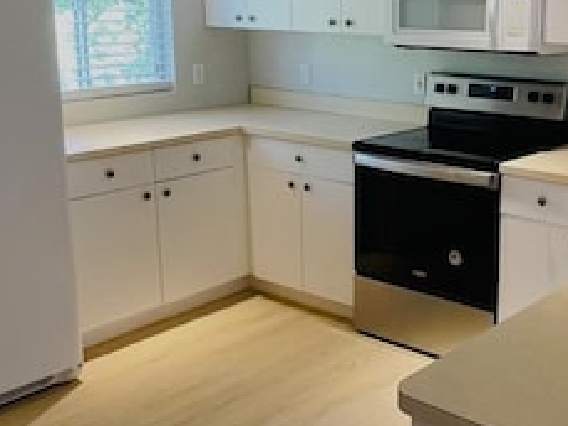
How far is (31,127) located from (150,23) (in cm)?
140

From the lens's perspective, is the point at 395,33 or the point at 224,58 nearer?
the point at 395,33

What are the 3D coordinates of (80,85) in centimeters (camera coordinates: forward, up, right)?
(404, 62, -94)

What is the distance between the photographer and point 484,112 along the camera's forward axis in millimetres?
3477

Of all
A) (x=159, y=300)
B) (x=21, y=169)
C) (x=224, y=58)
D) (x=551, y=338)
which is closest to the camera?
(x=551, y=338)

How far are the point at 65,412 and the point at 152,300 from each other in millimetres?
734

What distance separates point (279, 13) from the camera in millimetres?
4013

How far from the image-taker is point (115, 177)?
3.55m

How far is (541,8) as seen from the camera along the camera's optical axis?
115 inches

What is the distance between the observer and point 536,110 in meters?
3.28

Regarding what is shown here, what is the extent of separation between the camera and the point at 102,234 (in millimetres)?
3585

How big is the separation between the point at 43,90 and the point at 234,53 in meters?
1.71

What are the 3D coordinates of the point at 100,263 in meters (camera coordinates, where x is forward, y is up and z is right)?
(3.61, -0.20, -0.74)

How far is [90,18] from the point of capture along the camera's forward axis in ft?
13.2

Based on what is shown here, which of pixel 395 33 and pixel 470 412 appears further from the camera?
pixel 395 33

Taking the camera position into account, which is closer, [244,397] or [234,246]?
[244,397]

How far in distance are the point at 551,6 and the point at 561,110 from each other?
0.50m

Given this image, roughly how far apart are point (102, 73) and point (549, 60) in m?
2.15

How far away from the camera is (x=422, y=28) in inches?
131

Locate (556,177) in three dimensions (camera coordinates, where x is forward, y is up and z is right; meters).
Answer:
(2.75, 0.13, 0.97)

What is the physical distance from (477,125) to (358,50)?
85cm

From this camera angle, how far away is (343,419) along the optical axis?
2990 mm

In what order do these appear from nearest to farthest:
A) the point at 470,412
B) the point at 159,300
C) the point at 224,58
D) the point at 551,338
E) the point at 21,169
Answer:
the point at 470,412
the point at 551,338
the point at 21,169
the point at 159,300
the point at 224,58
